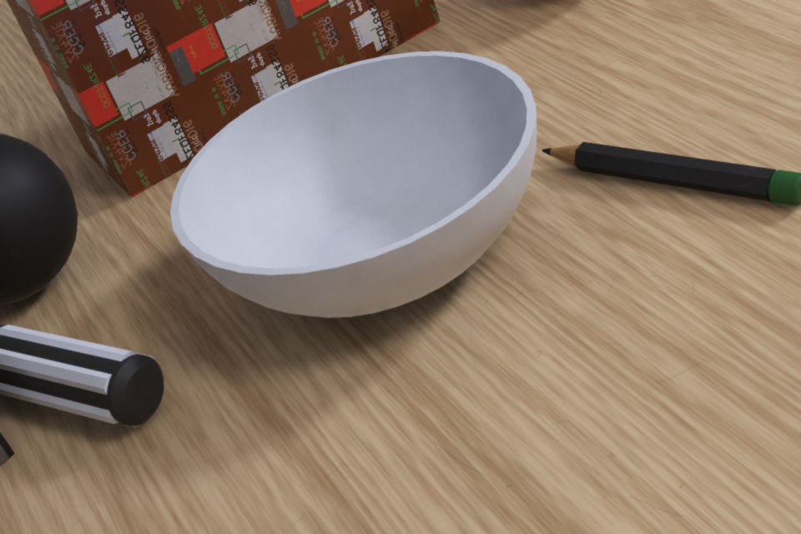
> How far from the camera would you say the pencil at pixel <683, 172> is? No need to be exact. Reply in plain English.
The depth is 42 cm.
> Estimate the distance that separates the bowl at pixel <360, 183> and the pencil at pixel <683, 172>. No need to be exact. Reply in plain English.
Estimated: 12 cm.
> Camera distance of point <599, 531>? No need to be exact. Reply in plain English.
Approximately 33 cm.
